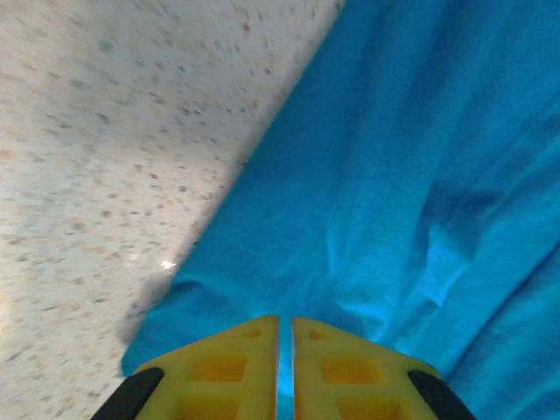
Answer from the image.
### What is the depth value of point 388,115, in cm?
13.9 cm.

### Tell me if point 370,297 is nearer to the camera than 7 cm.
No.

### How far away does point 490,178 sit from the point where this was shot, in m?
0.149 m.

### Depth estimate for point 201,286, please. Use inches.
6.2 in.

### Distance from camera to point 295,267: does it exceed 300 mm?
No.

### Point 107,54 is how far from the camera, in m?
0.130 m.

